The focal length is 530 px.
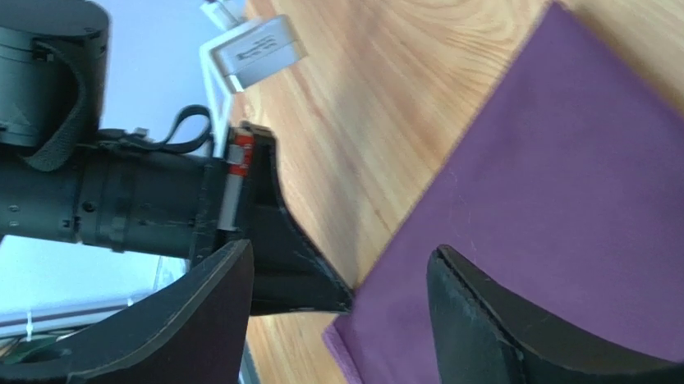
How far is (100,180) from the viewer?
0.25m

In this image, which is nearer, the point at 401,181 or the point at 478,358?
the point at 478,358

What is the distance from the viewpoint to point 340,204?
341 mm

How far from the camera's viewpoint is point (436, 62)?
25.7cm

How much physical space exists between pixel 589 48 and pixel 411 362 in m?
0.18

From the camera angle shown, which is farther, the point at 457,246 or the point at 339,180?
the point at 339,180

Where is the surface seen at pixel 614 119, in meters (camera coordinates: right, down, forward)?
(0.094, -0.025, 0.181)

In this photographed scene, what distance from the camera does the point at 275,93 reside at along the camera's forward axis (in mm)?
420

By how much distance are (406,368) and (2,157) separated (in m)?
0.23

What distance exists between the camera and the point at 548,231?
8.12 inches

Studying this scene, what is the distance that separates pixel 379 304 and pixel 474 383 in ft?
0.71

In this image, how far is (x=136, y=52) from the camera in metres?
0.53

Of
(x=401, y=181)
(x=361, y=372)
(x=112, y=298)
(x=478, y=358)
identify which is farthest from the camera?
(x=112, y=298)

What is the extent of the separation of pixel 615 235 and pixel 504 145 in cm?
6.0

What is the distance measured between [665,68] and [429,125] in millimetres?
115

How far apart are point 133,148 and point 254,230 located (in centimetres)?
7.5

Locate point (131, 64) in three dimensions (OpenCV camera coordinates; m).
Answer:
(-0.216, -0.131, 0.540)

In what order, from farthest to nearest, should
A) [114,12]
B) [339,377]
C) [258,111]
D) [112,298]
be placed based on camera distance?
[112,298], [114,12], [258,111], [339,377]

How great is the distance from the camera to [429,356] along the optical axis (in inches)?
10.73

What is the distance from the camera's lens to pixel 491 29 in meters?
0.23

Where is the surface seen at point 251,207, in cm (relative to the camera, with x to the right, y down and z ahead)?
(-4.7, 0.8, 27.8)

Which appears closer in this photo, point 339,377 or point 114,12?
point 339,377

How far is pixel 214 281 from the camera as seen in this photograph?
0.11m
